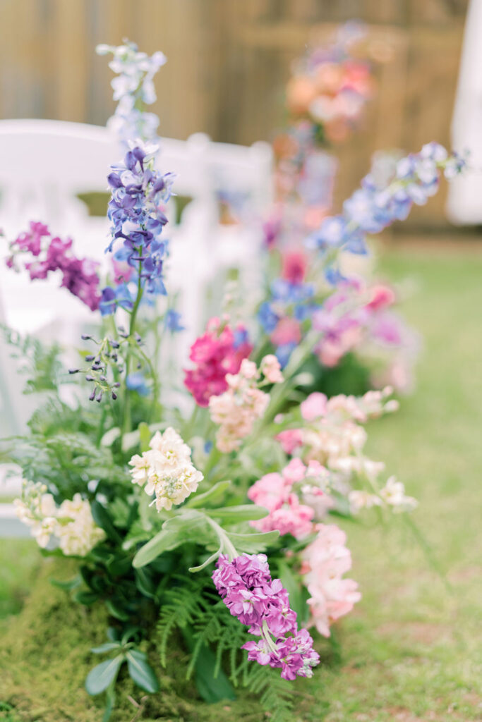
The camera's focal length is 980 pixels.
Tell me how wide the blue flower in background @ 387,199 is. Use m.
0.070 meters
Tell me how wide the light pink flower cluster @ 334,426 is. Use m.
0.083 meters
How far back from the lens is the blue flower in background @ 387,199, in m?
1.228 meters
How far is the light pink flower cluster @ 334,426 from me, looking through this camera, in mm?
1157 millimeters
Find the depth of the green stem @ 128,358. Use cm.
102.6 centimeters
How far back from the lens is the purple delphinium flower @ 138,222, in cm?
94.8 centimeters
